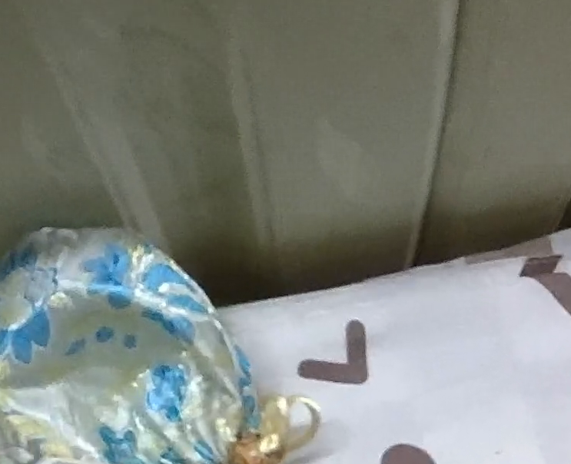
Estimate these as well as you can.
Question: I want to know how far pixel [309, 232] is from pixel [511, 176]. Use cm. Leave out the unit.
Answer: 7.6

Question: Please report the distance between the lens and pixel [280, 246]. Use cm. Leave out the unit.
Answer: 19.6

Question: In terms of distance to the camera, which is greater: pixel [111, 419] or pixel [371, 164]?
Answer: pixel [371, 164]

